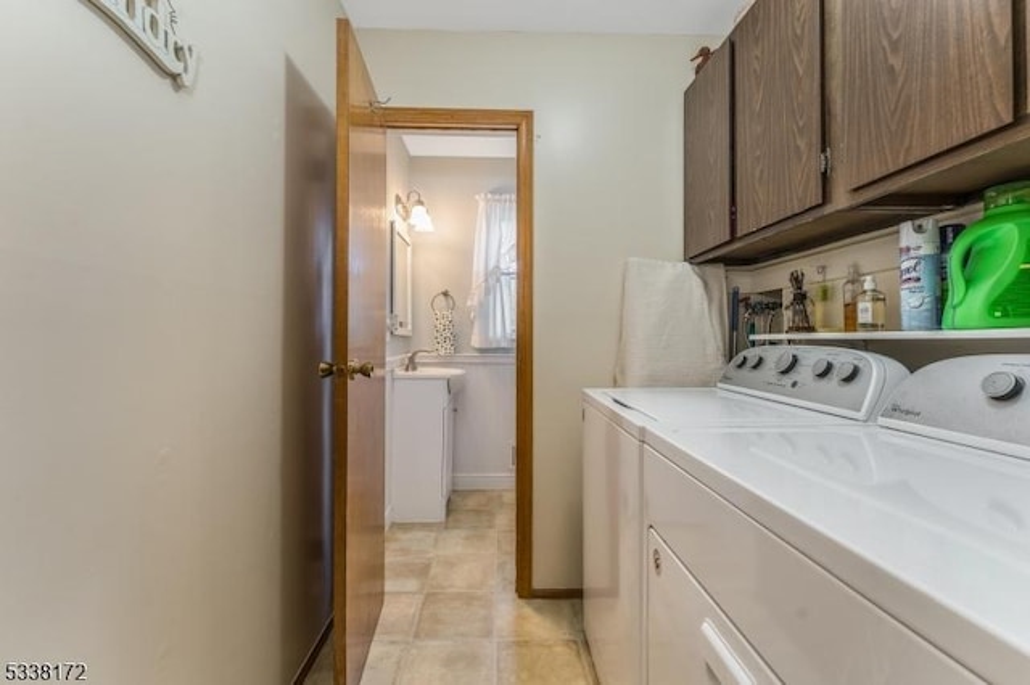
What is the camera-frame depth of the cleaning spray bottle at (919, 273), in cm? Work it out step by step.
Opposite edges: (920, 218), (920, 330)
Physical size across the view ≈ 26.2 cm
Size in the image = 330 - 218 = 112 px
Focal length ≈ 480 px
Depth = focal length * physical size / size in the image = 480 * 26.2 / 112 = 112.3 cm
